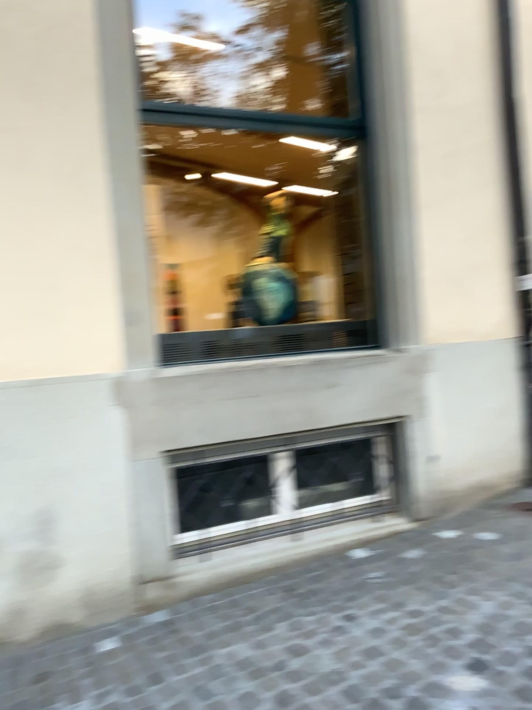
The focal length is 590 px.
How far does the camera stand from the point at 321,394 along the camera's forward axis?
10.5ft

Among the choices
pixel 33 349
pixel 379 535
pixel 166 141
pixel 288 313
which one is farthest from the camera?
pixel 288 313

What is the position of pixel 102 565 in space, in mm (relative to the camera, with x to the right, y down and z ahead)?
(-765, 1030, 2791)

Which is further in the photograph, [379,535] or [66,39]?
[379,535]

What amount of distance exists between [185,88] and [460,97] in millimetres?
1674

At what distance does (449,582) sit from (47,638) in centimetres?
187

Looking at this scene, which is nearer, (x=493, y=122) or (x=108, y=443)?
(x=108, y=443)

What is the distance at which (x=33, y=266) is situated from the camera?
8.87ft

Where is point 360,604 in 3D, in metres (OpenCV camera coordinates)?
(0.43, 1.16, 2.67)

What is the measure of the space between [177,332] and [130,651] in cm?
147

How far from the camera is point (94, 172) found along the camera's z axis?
9.19ft

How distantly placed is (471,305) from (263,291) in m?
1.27

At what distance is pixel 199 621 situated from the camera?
271cm

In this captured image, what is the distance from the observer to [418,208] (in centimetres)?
344

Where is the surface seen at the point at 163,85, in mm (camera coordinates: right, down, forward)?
(-514, -1325, 3004)

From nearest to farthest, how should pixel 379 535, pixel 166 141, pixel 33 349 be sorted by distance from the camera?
pixel 33 349 < pixel 166 141 < pixel 379 535

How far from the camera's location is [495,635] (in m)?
2.32

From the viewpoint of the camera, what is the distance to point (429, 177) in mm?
3465

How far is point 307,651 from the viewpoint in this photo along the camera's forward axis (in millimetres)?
2354

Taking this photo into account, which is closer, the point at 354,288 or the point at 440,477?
the point at 440,477

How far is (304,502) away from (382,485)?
1.60 feet

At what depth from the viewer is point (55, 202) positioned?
8.98 ft

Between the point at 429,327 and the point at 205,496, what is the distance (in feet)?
5.26
